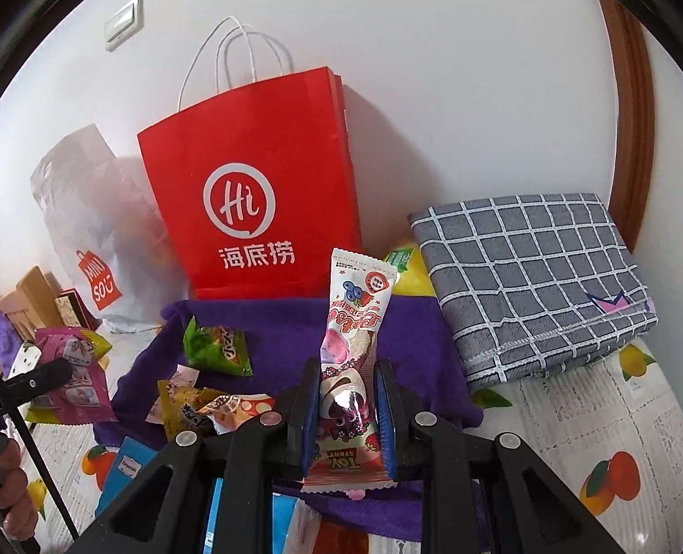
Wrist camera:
Please tell me the depth of the grey checked cloth at 532,268 as seen from the camera.
(a) 0.385m
(b) 0.193m
(c) 0.273m

c

Depth of the purple cloth at 271,330 from the viewer?
(a) 0.578m
(b) 0.316m
(c) 0.172m
(d) 0.094m

b

Please give distance of the grey checked cloth at 532,268 from the point at 432,223.
(a) 0.135m
(b) 0.080m
(c) 0.228m
(d) 0.385m

a

Range to the red paper bag at 261,186?
(a) 0.256m
(b) 0.119m
(c) 0.055m

a

the depth at the point at 259,115?
(a) 0.463m
(b) 0.218m
(c) 0.103m

b

How far is the point at 308,64 from me, looking through this camera?
(a) 0.557m
(b) 0.271m

b

If you measured from the camera, how much farther would the point at 453,117 be than the point at 143,370?
(a) 0.026m
(b) 0.047m

b

Checking: how far is the point at 432,223 from my camera right now?
(a) 0.769m
(b) 0.324m
(c) 0.210m
(d) 0.499m

b

